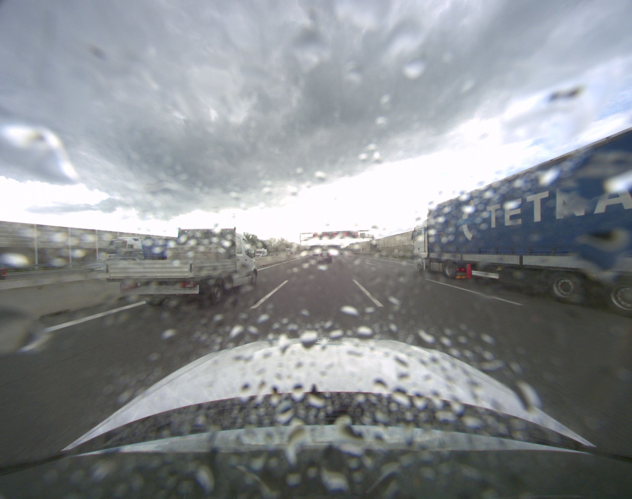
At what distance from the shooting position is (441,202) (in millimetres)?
12870

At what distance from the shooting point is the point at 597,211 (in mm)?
5620

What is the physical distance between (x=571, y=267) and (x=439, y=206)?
749 cm

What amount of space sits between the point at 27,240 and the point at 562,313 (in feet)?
161

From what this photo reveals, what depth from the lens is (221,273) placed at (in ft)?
23.4

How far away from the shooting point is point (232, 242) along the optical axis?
827 cm

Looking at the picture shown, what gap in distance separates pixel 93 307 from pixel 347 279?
10.3 m

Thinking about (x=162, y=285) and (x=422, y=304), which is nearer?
(x=162, y=285)

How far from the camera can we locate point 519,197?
25.7 ft

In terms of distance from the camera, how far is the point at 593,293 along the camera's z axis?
580 cm

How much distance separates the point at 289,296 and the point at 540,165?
28.6 ft

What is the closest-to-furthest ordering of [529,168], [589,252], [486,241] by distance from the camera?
[589,252] → [529,168] → [486,241]

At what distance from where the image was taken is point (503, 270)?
30.3 feet

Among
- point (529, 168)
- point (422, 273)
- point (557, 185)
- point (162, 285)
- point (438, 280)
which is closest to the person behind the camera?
point (162, 285)

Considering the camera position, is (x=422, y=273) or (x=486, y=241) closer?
(x=486, y=241)

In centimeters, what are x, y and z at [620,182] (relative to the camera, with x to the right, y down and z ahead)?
(657, -142, 518)

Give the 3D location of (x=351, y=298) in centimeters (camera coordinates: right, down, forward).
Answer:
(101, 160, 755)

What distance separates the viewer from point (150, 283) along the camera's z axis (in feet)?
13.6

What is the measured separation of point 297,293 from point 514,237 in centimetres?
767

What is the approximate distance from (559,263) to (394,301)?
14.9ft

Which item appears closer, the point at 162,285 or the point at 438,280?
the point at 162,285

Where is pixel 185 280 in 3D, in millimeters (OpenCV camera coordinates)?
(-2960, 703, 5201)

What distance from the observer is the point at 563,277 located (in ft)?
21.1
